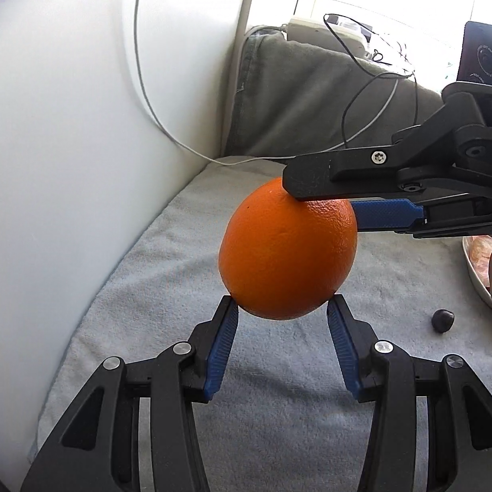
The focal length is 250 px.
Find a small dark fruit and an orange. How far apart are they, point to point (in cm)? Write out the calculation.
Small dark fruit: pixel (443, 320), depth ≈ 19.5 cm
Orange: pixel (288, 248), depth ≈ 9.1 cm
Offset across the image ≈ 17.3 cm
Depth offset = 19.5 - 9.1 = 10.4 cm
Straight-line distance = √(offset across the image² + depth offset²) = √(17.3² + 10.4²) = 20.2 cm
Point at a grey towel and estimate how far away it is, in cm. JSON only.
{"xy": [159, 276], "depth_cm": 18.7}
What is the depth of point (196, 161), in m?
0.304
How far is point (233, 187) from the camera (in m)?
0.301
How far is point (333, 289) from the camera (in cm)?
10.4
